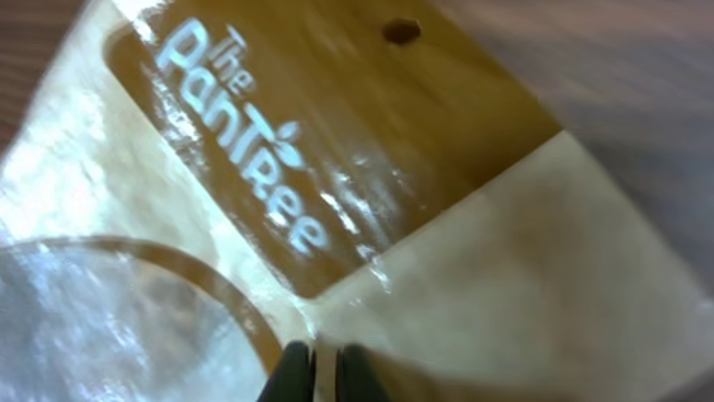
Prompt: Need to know how much deeper pixel 162,366 is than pixel 669,200. (in cm)
Response: 3.4

Prompt: Given pixel 553,61 and pixel 29,91, return the one farther from the camera.
Response: pixel 29,91

Prompt: Find which of pixel 53,17 and pixel 47,374 lies farther from the camera.
Response: pixel 53,17

Prompt: Quick check: how far is pixel 47,374 from pixel 53,17 (cm)?
Response: 11.6

Prompt: What distance is pixel 618,390 from the camera at (cm)?
Response: 8.7

Prompt: Tell me the distance between pixel 29,91 and pixel 553,61. (in cm)
Response: 16.5

Prompt: How far from pixel 669,200 is pixel 162,366 (cm)?
Response: 11.8

